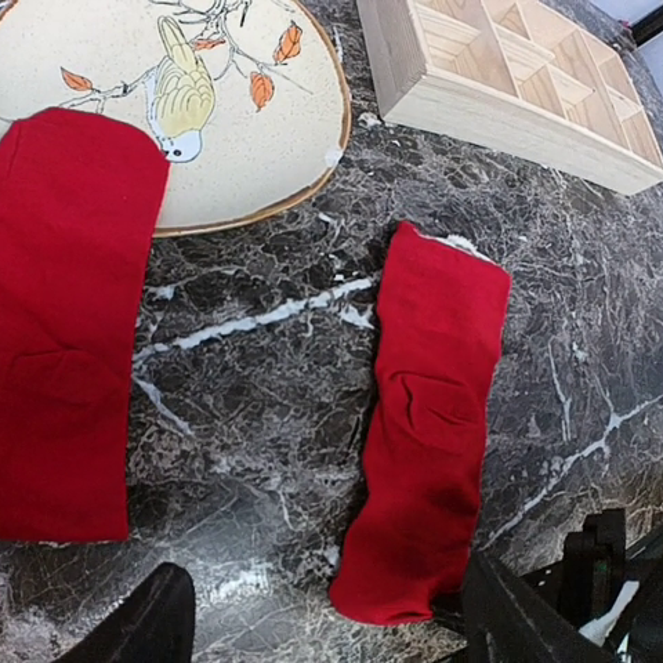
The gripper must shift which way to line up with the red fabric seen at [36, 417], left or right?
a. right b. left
b. left

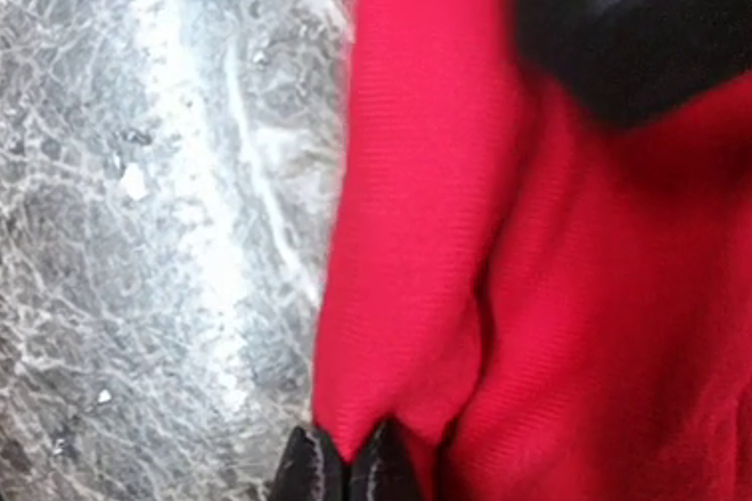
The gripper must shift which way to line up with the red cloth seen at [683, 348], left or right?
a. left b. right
b. right

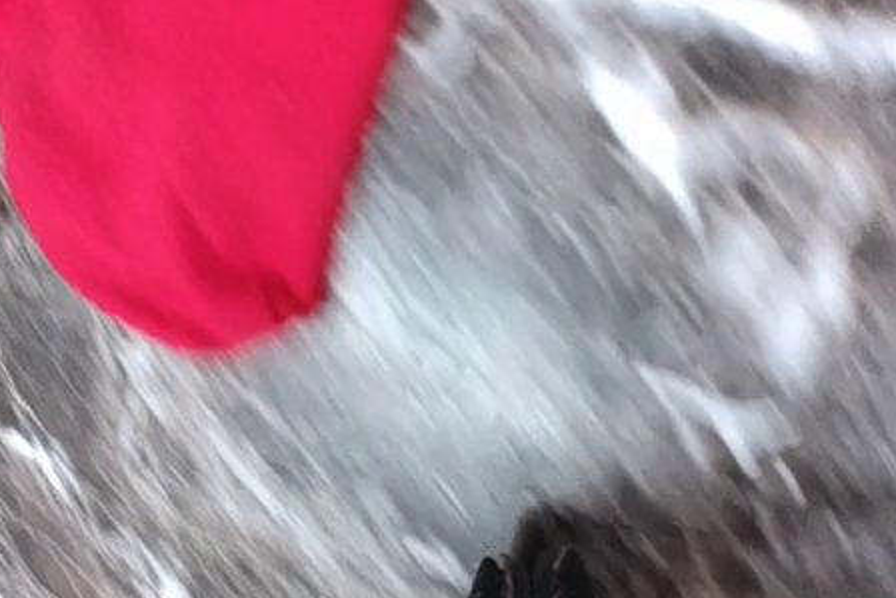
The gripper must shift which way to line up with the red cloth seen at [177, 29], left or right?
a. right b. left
b. left

